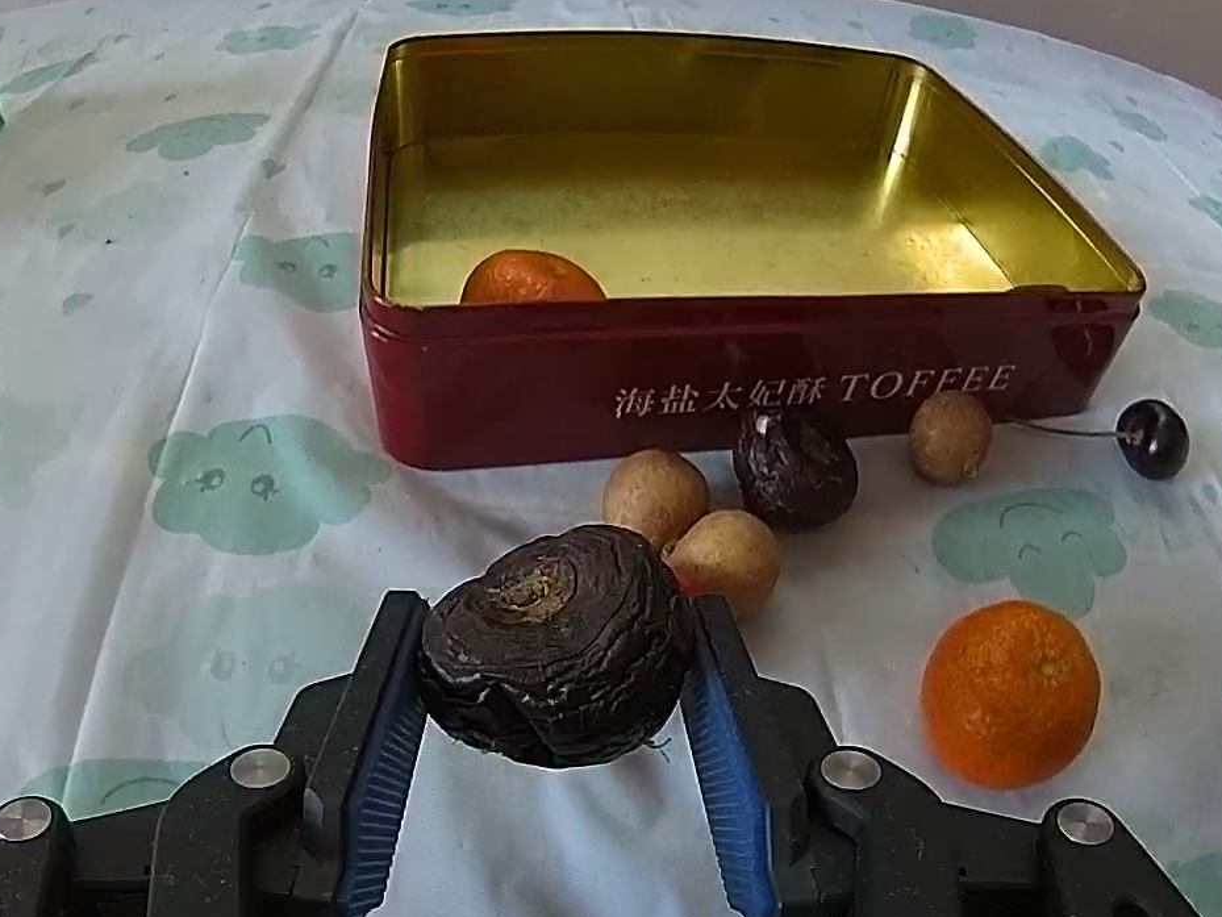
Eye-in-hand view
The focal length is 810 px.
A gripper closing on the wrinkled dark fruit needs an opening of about 3.8 centimetres.
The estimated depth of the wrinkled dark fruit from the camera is 10.0 centimetres.
